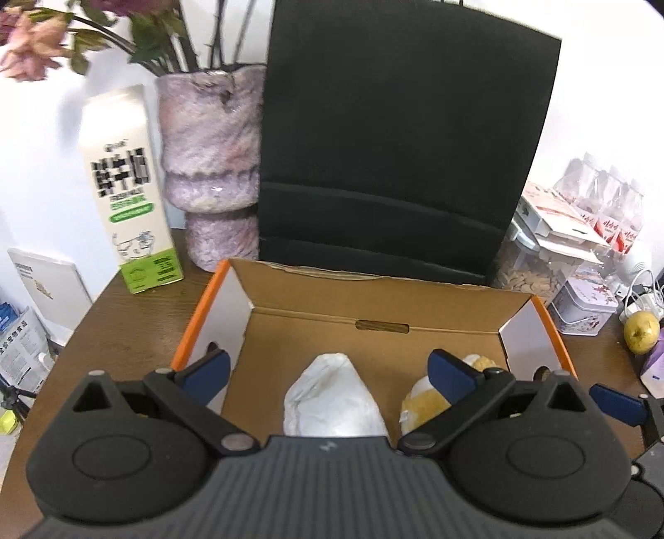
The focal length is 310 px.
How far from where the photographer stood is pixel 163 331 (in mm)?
293

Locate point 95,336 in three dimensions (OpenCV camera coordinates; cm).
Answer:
(-26.6, 6.8, 27.3)

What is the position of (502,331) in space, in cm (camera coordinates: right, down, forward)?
(20.3, 6.5, 32.1)

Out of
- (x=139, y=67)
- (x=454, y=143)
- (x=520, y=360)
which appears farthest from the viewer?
(x=139, y=67)

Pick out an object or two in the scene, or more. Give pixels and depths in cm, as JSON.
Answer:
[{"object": "milk carton", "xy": [129, 191], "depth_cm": 25.5}, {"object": "black paper bag", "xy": [399, 158], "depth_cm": 26.0}, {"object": "dark brown wooden table", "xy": [137, 315], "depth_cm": 30.4}, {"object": "open cardboard box", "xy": [374, 307], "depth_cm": 31.2}]

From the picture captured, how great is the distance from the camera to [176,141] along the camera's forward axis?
0.817 feet

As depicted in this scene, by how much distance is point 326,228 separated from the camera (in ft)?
1.03

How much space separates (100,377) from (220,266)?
203 mm

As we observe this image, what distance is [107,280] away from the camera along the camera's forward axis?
594mm

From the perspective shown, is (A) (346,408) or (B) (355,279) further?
(B) (355,279)

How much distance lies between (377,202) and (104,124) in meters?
0.28

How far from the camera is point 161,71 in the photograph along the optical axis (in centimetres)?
21.9

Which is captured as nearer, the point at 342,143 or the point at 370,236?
the point at 342,143

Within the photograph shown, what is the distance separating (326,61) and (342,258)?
19.8 cm

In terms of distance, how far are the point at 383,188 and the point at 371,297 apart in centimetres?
10.6

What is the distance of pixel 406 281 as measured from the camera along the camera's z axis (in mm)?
285

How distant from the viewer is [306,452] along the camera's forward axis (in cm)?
5.6

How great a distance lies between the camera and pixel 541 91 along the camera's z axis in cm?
17.8
